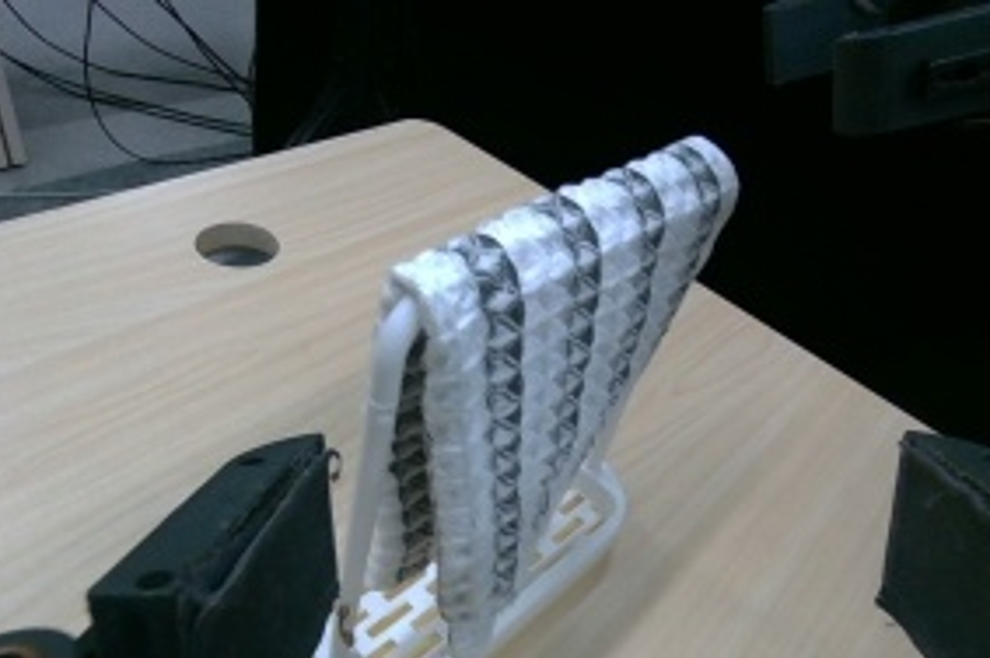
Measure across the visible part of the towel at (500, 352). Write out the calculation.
True size ≈ 14.3 cm
Edges: (372, 587), (596, 179)
Size in pixels = √((596 - 372)² + (587 - 179)²) = 465 px
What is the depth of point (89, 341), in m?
0.39
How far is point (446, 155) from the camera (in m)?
0.62
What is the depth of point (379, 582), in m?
0.25
